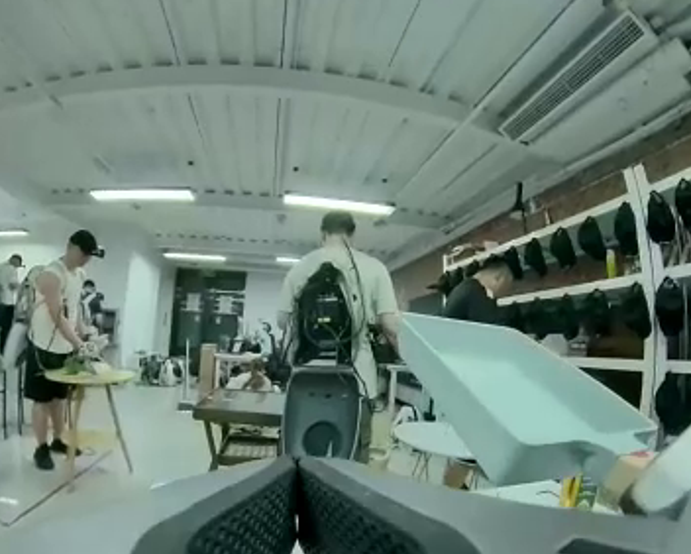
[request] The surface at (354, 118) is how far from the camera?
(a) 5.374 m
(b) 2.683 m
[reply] (b) 2.683 m
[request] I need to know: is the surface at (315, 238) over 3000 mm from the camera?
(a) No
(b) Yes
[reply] (b) Yes
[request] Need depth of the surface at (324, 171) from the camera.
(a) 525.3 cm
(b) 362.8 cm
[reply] (b) 362.8 cm
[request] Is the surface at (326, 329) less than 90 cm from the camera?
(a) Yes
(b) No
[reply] (b) No
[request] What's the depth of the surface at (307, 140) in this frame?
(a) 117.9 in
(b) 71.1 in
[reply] (a) 117.9 in
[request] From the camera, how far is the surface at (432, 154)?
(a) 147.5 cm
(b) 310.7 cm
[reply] (b) 310.7 cm
